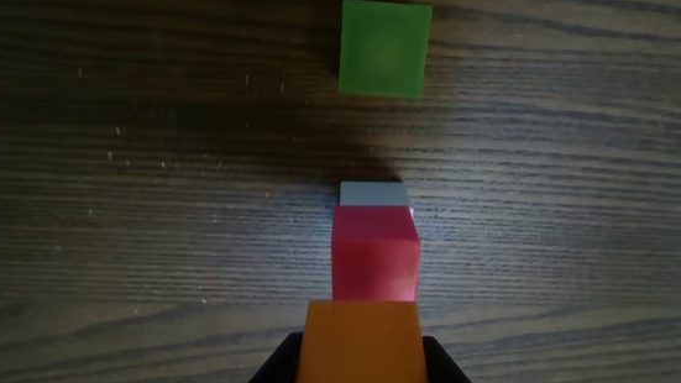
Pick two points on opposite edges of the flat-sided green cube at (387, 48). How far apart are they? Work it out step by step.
True span: about 2.5 cm
Edge pixels: (341, 46), (426, 51)
Apparent span = sqrt((426 - 341)^2 + (51 - 46)^2) = 85 px
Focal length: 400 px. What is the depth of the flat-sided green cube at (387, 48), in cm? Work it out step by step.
Depth = focal length * true span / apparent span = 400 * 2.5 / 85 = 11.8 cm
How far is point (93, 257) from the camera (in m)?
0.17
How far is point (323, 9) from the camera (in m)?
0.14
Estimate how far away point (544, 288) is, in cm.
18.3
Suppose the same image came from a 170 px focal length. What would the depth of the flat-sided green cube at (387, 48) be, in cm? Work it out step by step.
Depth = focal length * true span / apparent span = 170 * 2.5 / 85 = 5.0 cm
